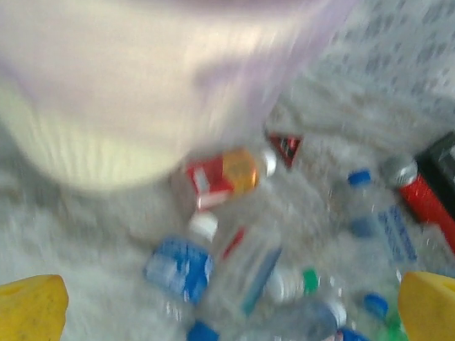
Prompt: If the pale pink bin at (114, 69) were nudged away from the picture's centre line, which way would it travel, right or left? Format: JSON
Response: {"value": "left"}

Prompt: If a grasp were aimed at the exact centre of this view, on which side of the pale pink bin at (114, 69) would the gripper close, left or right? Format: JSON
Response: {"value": "right"}

